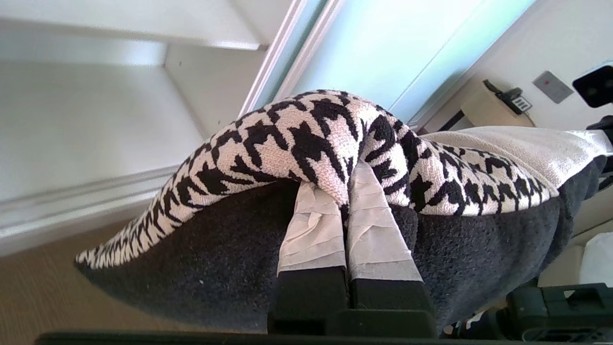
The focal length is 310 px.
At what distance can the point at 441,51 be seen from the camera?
4.507ft

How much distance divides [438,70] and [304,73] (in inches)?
39.80

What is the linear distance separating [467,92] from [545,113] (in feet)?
1.41

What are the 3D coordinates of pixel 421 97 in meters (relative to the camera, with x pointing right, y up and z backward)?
(0.649, 0.456, -1.764)

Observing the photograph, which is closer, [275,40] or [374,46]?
[275,40]

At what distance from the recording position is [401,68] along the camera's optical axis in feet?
4.13

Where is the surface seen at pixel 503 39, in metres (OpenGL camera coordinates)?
(1.113, 0.780, -1.755)

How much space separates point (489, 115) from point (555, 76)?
36.6cm

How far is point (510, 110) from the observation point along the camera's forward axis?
1761 mm

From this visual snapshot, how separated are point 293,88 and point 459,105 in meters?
1.54

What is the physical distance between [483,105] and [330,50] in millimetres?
1378

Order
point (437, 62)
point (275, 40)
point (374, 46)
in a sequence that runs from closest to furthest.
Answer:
point (275, 40)
point (374, 46)
point (437, 62)

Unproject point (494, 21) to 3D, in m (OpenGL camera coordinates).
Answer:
(0.898, 0.746, -1.484)

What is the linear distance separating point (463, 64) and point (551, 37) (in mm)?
428

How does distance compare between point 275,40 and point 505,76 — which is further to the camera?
point 505,76

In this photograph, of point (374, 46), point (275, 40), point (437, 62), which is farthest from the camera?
point (437, 62)

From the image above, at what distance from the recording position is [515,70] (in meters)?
1.78

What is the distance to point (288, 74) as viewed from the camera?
32.96 inches

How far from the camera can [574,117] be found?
1.71 metres

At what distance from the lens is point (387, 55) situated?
1094 mm

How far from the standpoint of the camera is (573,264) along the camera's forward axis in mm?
1788

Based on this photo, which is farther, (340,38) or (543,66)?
(543,66)

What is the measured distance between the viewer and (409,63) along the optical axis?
126.5cm
